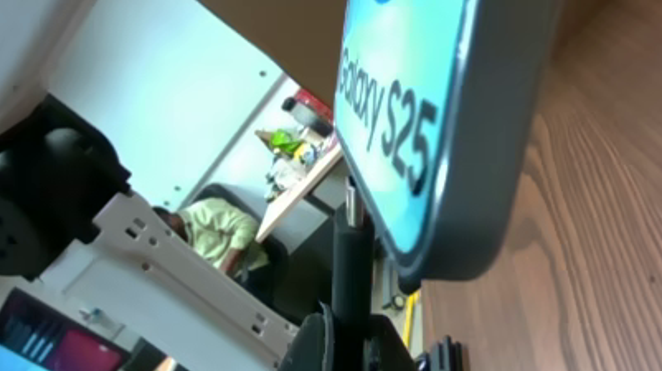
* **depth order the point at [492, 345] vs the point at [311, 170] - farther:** point at [311, 170]
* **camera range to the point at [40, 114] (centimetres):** 33.4
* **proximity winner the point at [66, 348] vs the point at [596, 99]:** point at [596, 99]
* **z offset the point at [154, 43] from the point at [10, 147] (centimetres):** 191.2
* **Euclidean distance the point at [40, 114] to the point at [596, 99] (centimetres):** 55.8
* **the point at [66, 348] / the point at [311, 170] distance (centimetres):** 103.6
